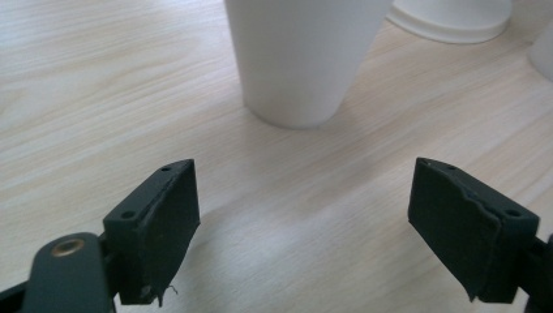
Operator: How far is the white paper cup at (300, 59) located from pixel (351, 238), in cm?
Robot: 7.6
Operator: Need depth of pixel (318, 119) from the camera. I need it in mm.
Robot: 146
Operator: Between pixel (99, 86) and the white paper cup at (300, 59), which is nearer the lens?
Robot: white paper cup at (300, 59)
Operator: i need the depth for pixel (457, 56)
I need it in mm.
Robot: 187
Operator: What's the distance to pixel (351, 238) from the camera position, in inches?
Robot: 4.7
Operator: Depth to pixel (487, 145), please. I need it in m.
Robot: 0.150
